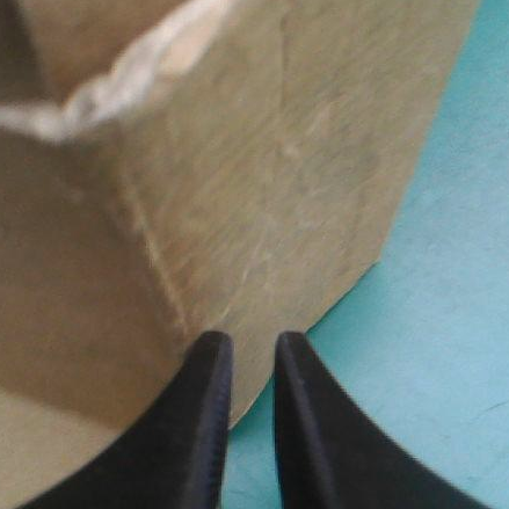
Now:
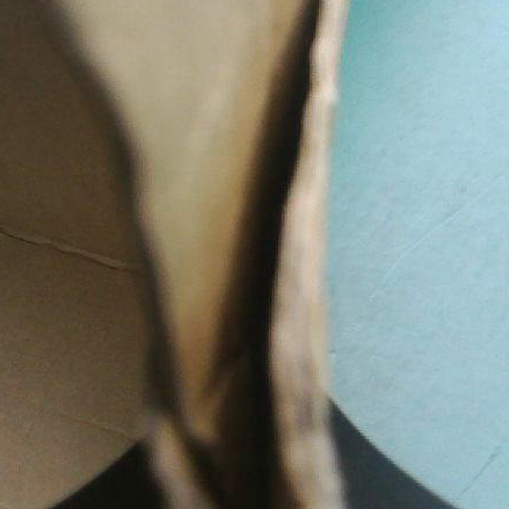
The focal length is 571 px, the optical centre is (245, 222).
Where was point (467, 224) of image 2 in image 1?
out of view
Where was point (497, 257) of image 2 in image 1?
out of view
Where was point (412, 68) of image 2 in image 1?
out of view
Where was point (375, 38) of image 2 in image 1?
out of view
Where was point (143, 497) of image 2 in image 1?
on the gripper
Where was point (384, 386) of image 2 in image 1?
out of view
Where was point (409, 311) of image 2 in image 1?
out of view
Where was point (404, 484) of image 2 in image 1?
on the gripper
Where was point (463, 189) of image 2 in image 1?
out of view
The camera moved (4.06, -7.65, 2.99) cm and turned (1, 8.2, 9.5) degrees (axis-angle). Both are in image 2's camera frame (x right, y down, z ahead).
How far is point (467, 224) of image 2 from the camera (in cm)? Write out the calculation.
Match in image 1: out of view, so can't triangulate
Depth by eye ≈ 24.6 cm
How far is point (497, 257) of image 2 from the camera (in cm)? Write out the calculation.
Match in image 1: out of view, so can't triangulate
Depth by eye ≈ 23.9 cm
